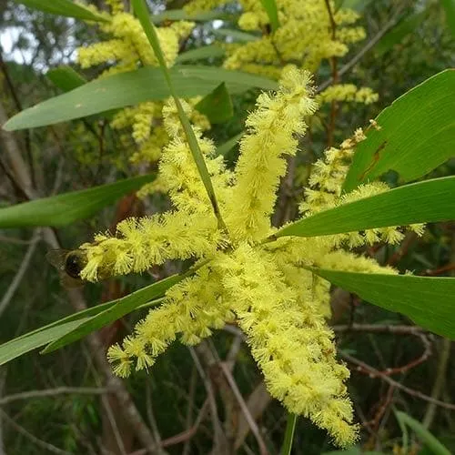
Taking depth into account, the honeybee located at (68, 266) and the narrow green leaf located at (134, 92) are 9.2 centimeters apart.
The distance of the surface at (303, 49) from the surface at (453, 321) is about 16.4 centimeters.
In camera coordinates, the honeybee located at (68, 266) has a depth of 19.9 centimeters.
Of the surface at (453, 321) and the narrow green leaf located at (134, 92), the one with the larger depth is the narrow green leaf located at (134, 92).
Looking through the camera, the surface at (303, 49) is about 33.6 centimeters away.
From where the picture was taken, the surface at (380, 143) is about 21.4 centimeters away.
